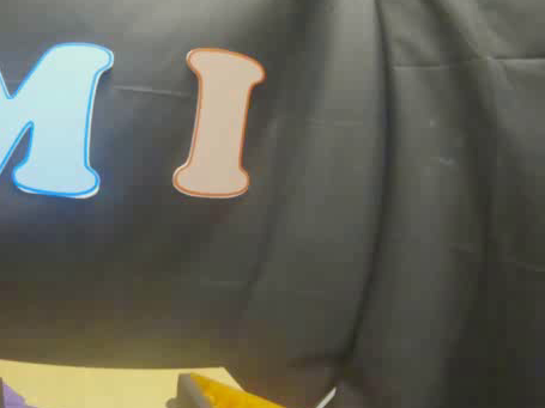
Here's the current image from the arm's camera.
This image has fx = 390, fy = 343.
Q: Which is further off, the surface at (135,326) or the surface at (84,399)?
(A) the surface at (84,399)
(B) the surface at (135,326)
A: B
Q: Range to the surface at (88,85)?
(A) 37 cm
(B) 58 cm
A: B
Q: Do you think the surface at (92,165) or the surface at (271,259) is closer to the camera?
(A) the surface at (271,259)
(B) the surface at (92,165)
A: B
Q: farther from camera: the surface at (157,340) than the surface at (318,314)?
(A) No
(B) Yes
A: A
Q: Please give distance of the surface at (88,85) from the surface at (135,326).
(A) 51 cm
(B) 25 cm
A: A
